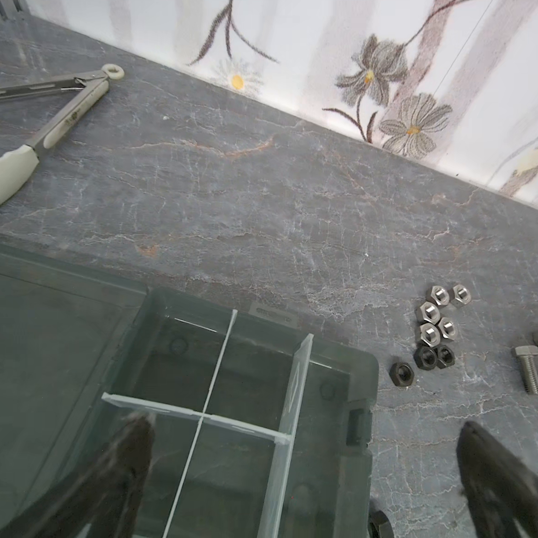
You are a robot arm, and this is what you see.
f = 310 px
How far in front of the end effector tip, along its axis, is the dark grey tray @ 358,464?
3.3 inches.

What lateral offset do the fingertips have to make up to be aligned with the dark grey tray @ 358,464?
Right: 1.8 inches.

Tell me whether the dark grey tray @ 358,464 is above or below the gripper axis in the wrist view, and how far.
Down: 6.0 inches.

